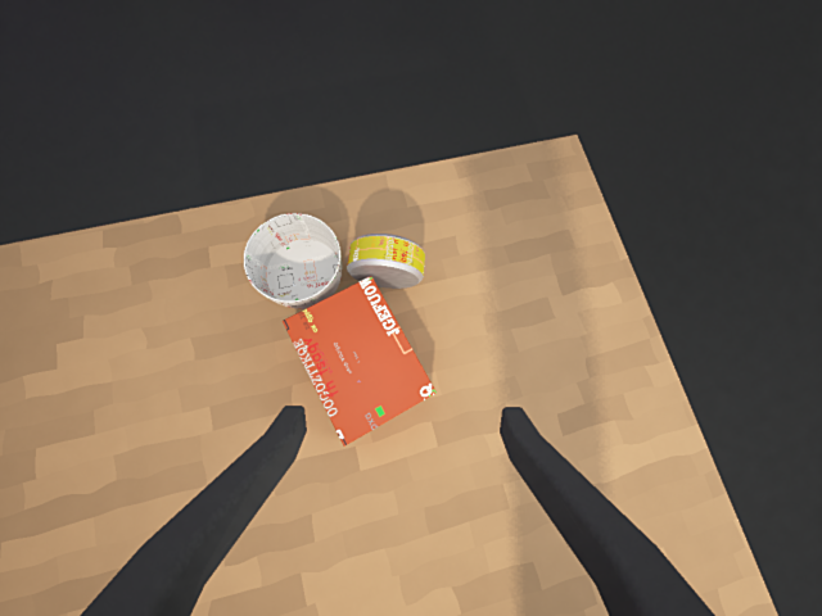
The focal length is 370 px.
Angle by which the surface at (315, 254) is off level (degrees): 0 degrees
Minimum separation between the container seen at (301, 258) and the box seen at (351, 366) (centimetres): 0.8 cm
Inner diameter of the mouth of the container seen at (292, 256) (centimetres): 10.0 cm
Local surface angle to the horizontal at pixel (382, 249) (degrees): 5 degrees
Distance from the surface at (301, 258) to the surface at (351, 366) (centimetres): 16.1 cm
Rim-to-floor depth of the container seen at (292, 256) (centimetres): 5.3 cm
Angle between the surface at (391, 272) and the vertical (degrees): 1 degree
